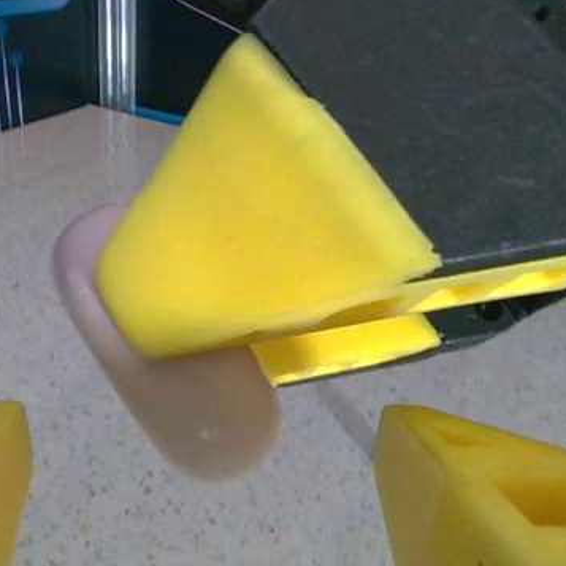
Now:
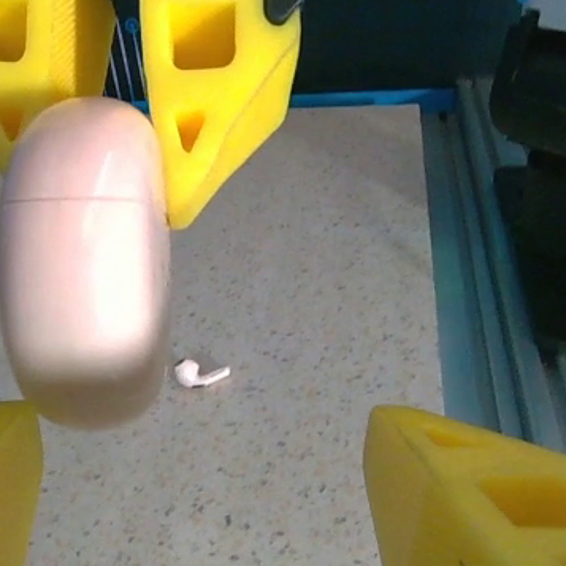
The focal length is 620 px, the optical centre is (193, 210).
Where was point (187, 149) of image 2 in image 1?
moved
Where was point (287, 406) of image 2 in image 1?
hidden
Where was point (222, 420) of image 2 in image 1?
hidden
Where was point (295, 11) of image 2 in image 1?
moved
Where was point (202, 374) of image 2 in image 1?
hidden
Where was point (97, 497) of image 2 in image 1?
[270, 552]
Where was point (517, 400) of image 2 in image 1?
out of view
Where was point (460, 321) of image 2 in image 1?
out of view
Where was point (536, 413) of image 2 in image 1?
out of view
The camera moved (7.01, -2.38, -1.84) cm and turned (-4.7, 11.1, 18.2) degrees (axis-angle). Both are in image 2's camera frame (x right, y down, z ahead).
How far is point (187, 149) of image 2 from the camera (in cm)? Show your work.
Match in image 1: it moved, so can't triangulate
Depth by eye ≈ 10.0 cm
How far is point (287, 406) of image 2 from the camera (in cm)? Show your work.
Match in image 1: hidden, so can't triangulate
Depth by eye ≈ 33.3 cm
